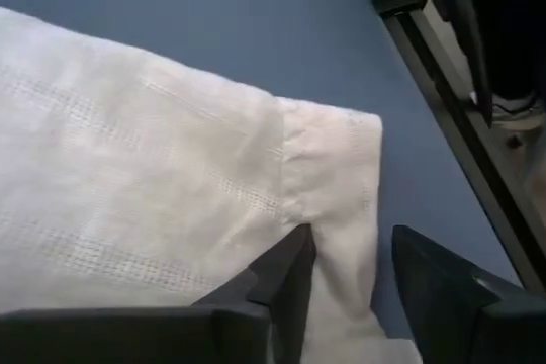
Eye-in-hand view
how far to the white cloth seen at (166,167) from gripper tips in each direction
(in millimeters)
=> 59 mm to the left; 25 mm up; 3 mm forward
